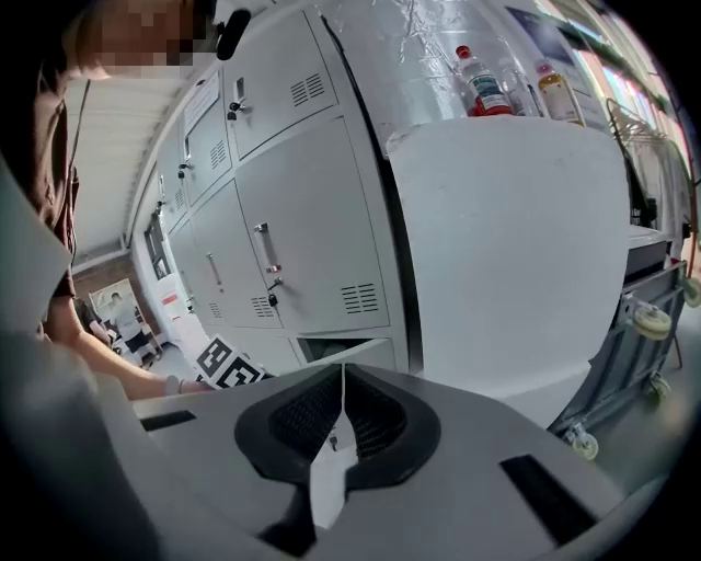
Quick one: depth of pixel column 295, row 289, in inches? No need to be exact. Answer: 15
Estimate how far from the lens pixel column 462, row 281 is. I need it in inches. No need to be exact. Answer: 9
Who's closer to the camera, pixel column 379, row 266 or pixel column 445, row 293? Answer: pixel column 445, row 293
